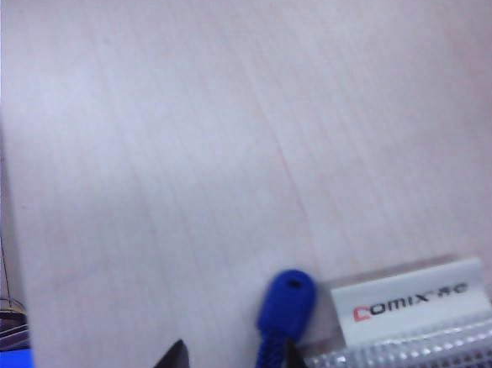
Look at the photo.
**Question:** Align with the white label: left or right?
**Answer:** right

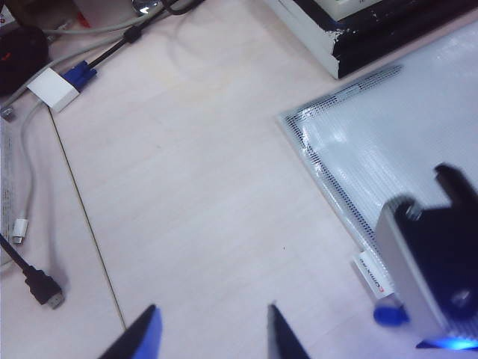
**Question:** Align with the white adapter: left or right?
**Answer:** left

